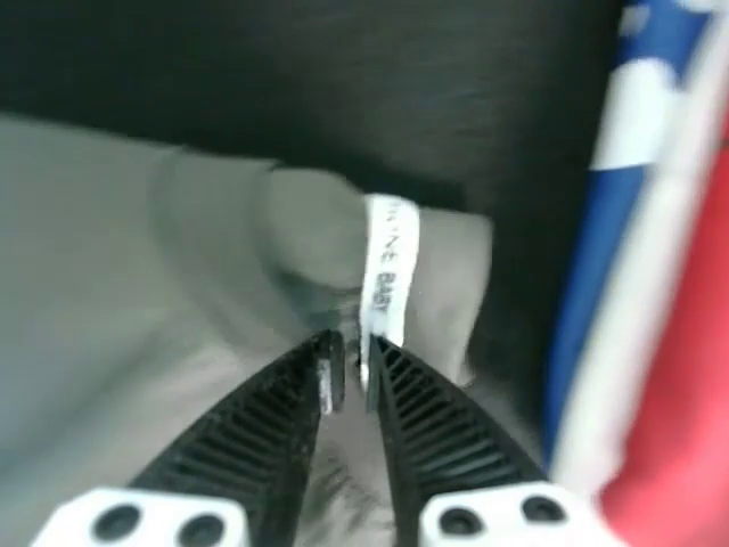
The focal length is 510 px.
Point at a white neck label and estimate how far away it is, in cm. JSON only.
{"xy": [390, 268], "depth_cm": 13.0}
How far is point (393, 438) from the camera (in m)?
0.10
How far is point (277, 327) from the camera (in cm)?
13.9
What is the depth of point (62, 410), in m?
0.14
